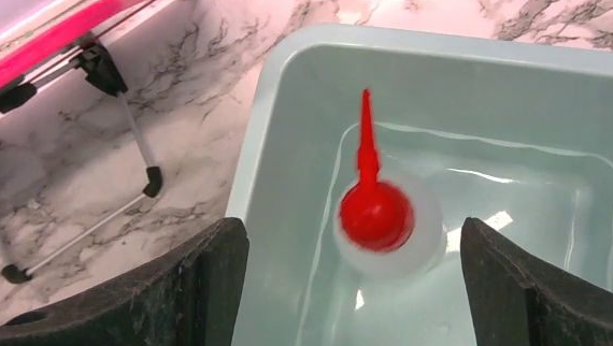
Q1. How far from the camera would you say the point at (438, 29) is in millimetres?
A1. 356

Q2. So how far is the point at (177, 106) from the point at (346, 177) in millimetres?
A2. 167

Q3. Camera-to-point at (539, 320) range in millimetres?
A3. 75

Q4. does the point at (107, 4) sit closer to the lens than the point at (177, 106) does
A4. Yes

